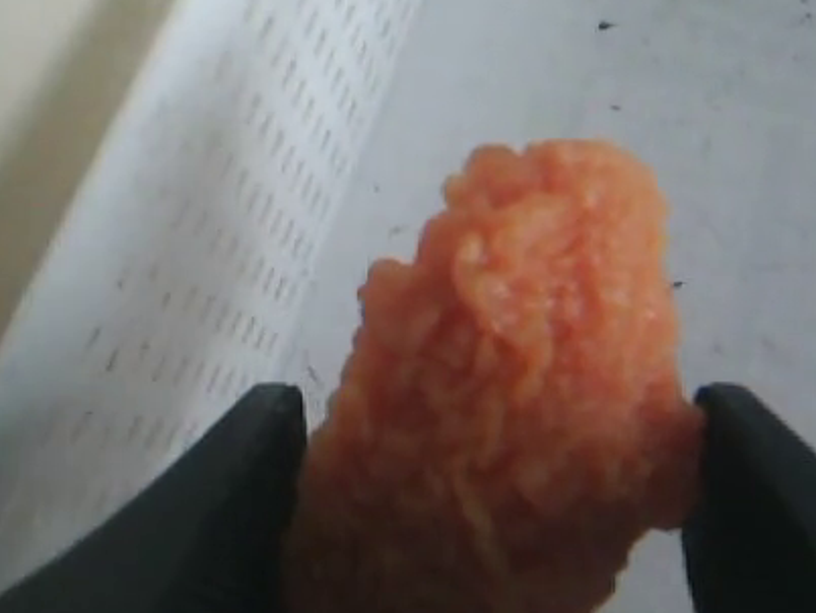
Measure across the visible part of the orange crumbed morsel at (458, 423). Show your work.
True size ≈ 3.9 cm
Endpoints: (323, 423), (699, 423)
Size in pixels = 699 − 323 = 376 px
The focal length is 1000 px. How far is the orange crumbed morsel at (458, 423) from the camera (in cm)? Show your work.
Distance = focal length × true size / size in pixels = 1000 × 3.9 / 376 = 10.4 cm
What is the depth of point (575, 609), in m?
0.10
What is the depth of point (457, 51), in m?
0.22
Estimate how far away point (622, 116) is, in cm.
21.4
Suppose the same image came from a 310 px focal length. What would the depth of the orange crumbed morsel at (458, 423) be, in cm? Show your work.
Distance = focal length × true size / size in pixels = 310 × 3.9 / 376 = 3.2 cm
